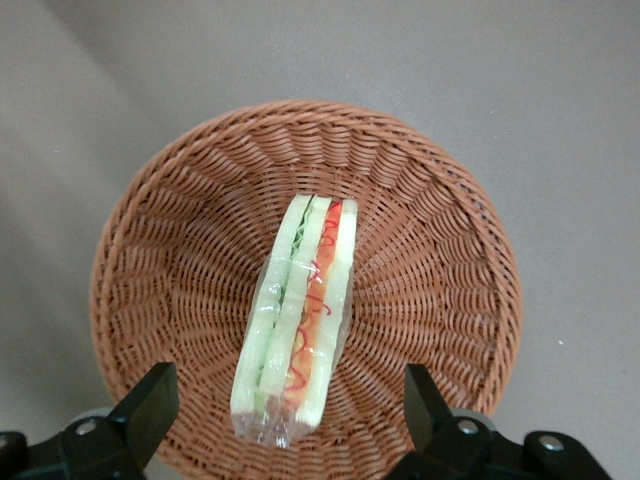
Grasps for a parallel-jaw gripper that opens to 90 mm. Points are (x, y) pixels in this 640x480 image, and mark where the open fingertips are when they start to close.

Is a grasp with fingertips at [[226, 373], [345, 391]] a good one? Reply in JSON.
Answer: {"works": true}

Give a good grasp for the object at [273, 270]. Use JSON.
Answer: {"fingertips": [[213, 320], [373, 342]]}

